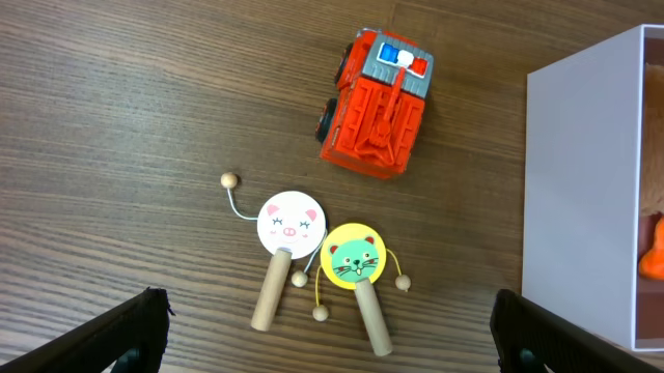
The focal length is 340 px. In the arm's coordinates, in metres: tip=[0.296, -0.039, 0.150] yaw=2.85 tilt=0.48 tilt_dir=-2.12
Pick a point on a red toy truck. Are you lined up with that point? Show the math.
Red toy truck: at (367, 128)
Going straight down, the gripper lands at: (303, 234)
Offset right in the image: about 0.034 m
Offset up in the image: about 0.070 m
Image right, in the arm's axes = (cos(yaw), sin(yaw)) = (cos(2.85), sin(2.85)) = (-0.958, 0.287)
Image up, in the arm's axes = (-sin(yaw), cos(yaw)) = (-0.287, -0.958)
Move = offset right * image right + offset up * image up = 0.034 * (-0.958, 0.287) + 0.070 * (-0.287, -0.958) = (-0.053, -0.057) m
New position = tip + move = (0.296, -0.039) + (-0.053, -0.057) = (0.243, -0.096) m
Length of the move = sqrt((-0.053)^2 + (-0.057)^2) = 0.078 m
Lined up (within 0.02 m)? 0.078 >= 0.02, so no
